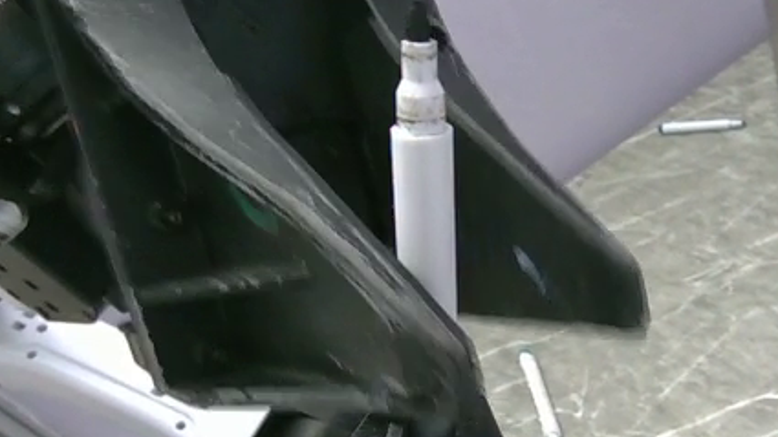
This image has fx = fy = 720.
The white pen at (423,189) — real length?
A: 18.9 centimeters
B: 4.3 centimeters
C: 9.0 centimeters
B
Please tell me whether the white pen at (423,189) or the teal-tipped pen at (540,406) is farther from the camera.
A: the white pen
B: the teal-tipped pen
B
Compute the norm of the vector from the white pen at (423,189) to the teal-tipped pen at (540,406).
A: 87.0 centimeters
B: 170.9 centimeters
C: 44.2 centimeters
C
